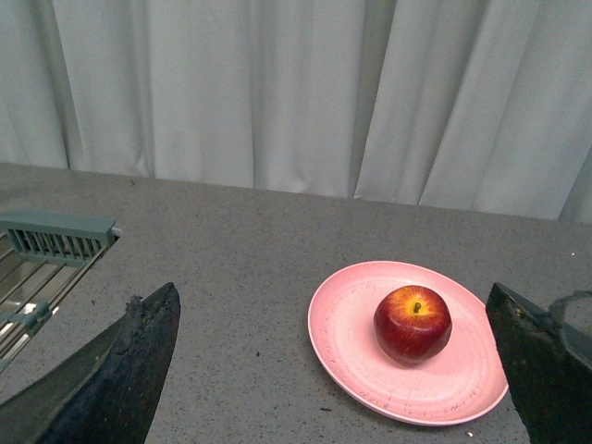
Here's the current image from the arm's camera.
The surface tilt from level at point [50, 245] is 88°.
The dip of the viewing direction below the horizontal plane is 33°.
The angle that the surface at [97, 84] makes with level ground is 86°.
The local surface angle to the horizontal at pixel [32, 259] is 1°.
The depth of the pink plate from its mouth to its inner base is 22 mm.
